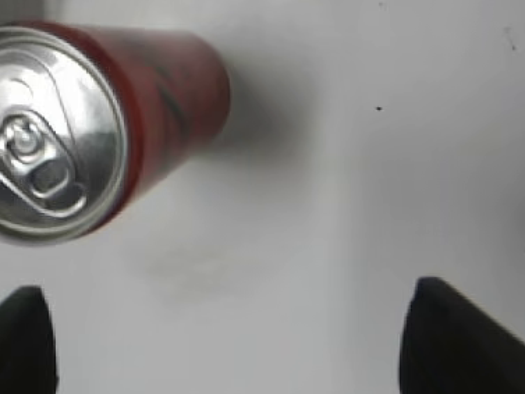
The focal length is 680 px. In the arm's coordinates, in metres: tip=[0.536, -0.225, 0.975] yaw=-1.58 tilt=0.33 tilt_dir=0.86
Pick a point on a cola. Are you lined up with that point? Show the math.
Cola: at (60, 125)
Going straight down, the gripper lands at: (331, 167)
Gap right in the picture ≈ -0.053 m
Gap up in the picture ≈ 0.033 m
Picture right, in the arm's axes = (cos(yaw), sin(yaw)) = (cos(-1.58), sin(-1.58)) = (-0.009, -1.000)
Picture up, in the arm's axes = (-sin(yaw), cos(yaw)) = (1.000, -0.009)
Move = gap right × picture right + gap up × picture up = -0.053 × (-0.009, -1.000) + 0.033 × (1.000, -0.009) = (0.033, 0.053) m
New position = tip + move = (0.536, -0.225) + (0.033, 0.053) = (0.569, -0.172) m
Length of the move = √(0.033² + 0.053²) = 0.062 m
Lined up (within 0.02 m)? 0.062 ≥ 0.02, so no
